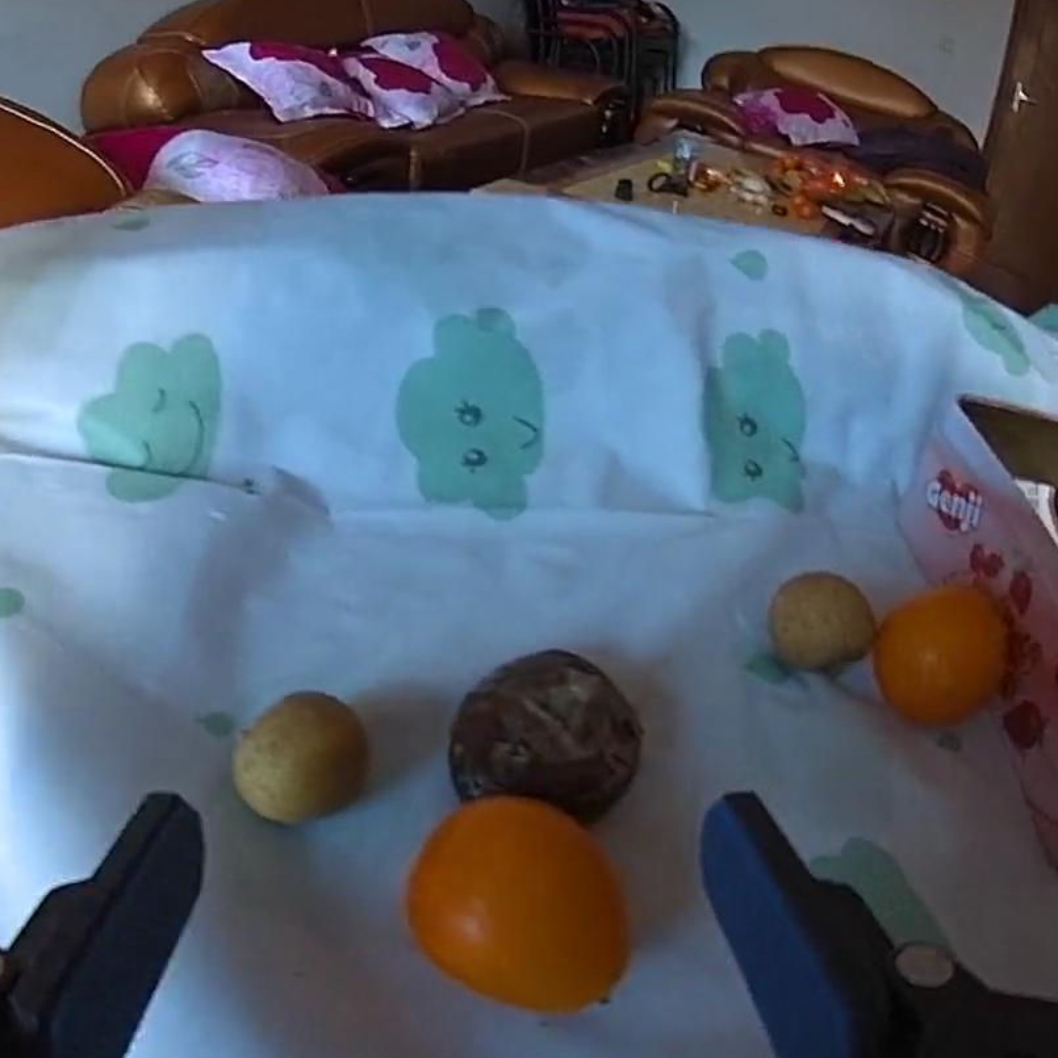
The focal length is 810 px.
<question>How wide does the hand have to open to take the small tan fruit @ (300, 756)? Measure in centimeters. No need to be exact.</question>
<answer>3</answer>
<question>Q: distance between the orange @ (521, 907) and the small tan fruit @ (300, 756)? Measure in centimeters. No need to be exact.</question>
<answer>5</answer>
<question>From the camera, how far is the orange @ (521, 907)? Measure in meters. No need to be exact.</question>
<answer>0.12</answer>
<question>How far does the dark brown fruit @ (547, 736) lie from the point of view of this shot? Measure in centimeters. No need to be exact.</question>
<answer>15</answer>
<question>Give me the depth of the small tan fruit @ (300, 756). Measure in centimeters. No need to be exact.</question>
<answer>14</answer>
